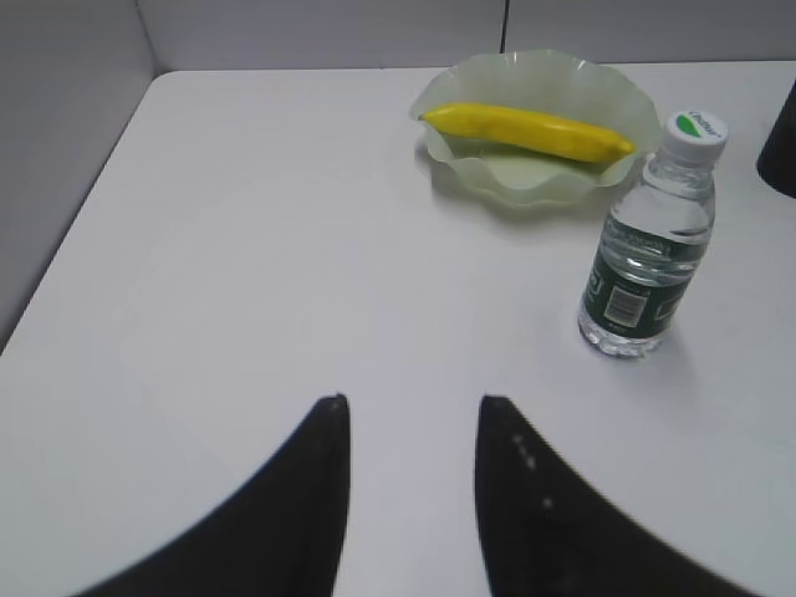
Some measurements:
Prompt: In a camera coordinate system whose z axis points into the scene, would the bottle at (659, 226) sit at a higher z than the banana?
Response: No.

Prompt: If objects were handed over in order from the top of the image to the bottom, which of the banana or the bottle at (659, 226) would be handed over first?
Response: The banana.

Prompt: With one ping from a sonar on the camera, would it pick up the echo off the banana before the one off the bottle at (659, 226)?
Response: No.

